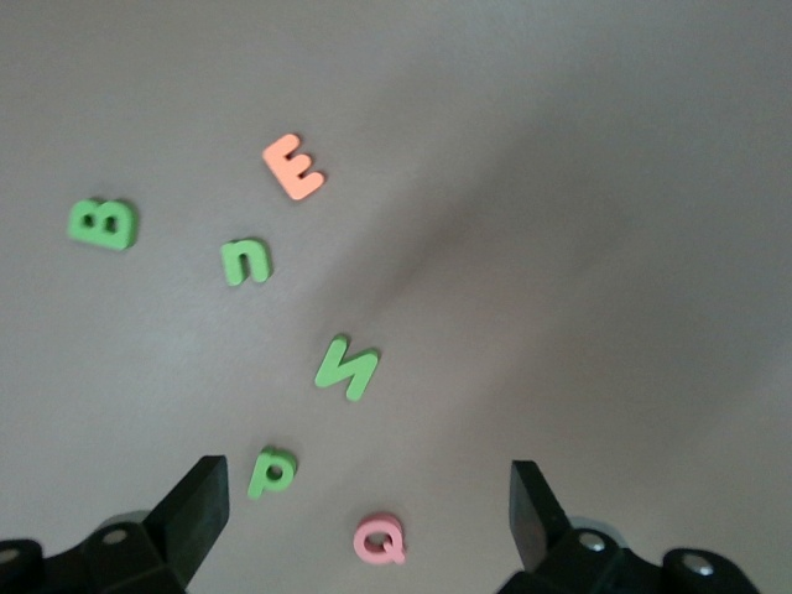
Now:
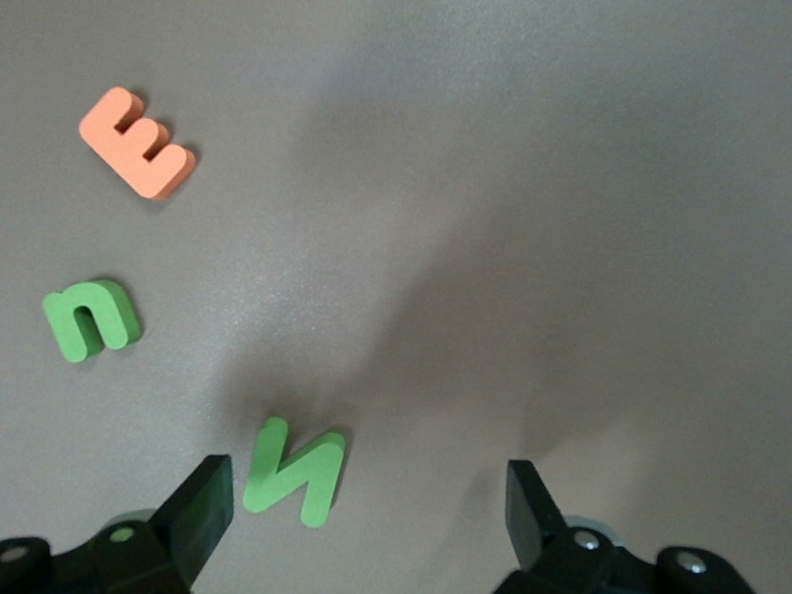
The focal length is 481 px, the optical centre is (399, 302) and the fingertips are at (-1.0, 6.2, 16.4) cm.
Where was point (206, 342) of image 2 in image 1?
[308, 284]
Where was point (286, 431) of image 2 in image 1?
[347, 344]
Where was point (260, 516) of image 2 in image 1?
[324, 390]
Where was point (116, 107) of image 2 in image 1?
[288, 145]
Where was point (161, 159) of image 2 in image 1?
[308, 179]
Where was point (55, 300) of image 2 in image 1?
[228, 247]
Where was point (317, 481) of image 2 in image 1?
[360, 374]
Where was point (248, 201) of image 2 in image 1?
[349, 208]
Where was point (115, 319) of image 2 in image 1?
[262, 264]
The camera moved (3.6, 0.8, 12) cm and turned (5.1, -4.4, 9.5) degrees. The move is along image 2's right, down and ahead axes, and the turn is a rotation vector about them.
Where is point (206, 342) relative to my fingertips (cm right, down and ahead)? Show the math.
In image 1: (308, 284)
Lens distortion: small
Without the rotation = (308, 284) rotated by (-5.1, 4.4, -9.5) degrees = (347, 339)
Parallax in x = 347 - 206 = 141 px
Pixels from centre = 347 - 399 = -52 px
Depth = (focal length * move right - pixels from centre * move ahead) / parallax = (481 * 3.6 - (-52) * 12) / 141 = (1731.6 - (-624)) / 141 = 2355.6 / 141 = 16.7 cm
Right of the camera = (x - centre x) * depth / focal length = (206 - 399) * 16.7 / 481 = -6.7 cm
Down from the camera = (y - centre y) * depth / focal length = (342 - 302) * 16.7 / 481 = 1.4 cm
From the fingertips = (right, down, depth) - fingertips = (-6.7, 1.4, 16.7) - (-1.0, 6.2, 16.4) = (-5.7, -4.8, 0.3) cm
Is that point where the fingertips would close? no
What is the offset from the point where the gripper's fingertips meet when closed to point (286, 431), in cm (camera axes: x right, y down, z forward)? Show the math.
In image 1: (347, 344)
Lens distortion: small
Without the rotation = (347, 344) rotated by (-5.1, 4.4, -9.5) degrees = (395, 392)
Parallax in x = 395 - 286 = 109 px
Pixels from centre = 395 - 399 = -4 px
Depth = (focal length * move right - pixels from centre * move ahead) / parallax = (481 * 3.6 - (-4) * 12) / 109 = (1731.6 - (-48)) / 109 = 1779.6 / 109 = 16.3 cm
Right of the camera = (x - centre x) * depth / focal length = (286 - 399) * 16.3 / 481 = -3.8 cm
Down from the camera = (y - centre y) * depth / focal length = (431 - 302) * 16.3 / 481 = 4.4 cm
From the fingertips = (right, down, depth) - fingertips = (-3.8, 4.4, 16.3) - (-1.0, 6.2, 16.4) = (-2.8, -1.8, -0.1) cm
Is that point where the fingertips would close? no
